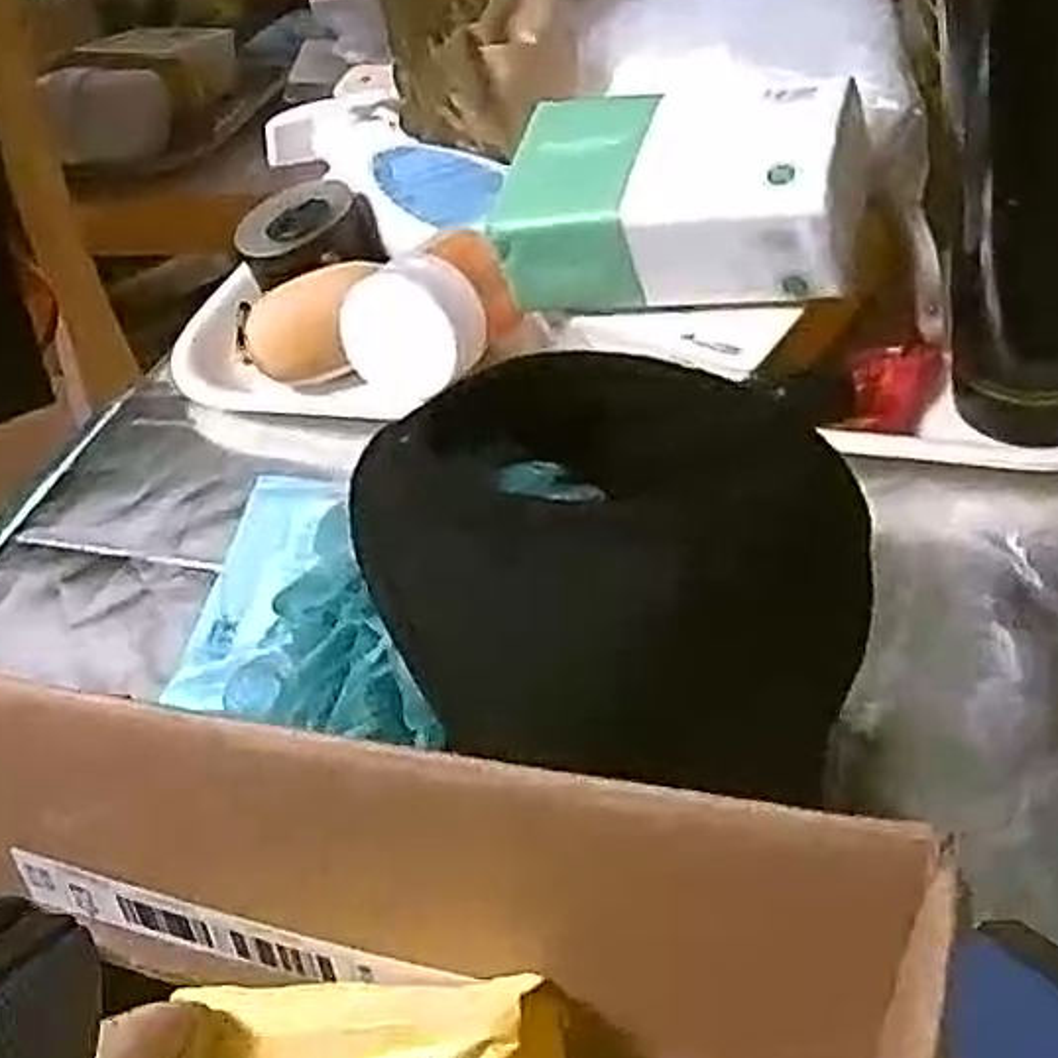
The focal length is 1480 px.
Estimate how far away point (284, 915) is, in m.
0.276
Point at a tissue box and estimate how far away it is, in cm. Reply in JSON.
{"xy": [673, 201], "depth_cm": 52.0}
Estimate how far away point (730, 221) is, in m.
0.513
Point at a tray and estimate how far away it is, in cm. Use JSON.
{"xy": [240, 378], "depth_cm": 64.4}
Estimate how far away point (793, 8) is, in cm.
62.7
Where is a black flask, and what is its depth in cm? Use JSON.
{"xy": [1037, 103], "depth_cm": 43.0}
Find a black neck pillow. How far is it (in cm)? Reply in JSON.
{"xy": [614, 575], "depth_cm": 35.8}
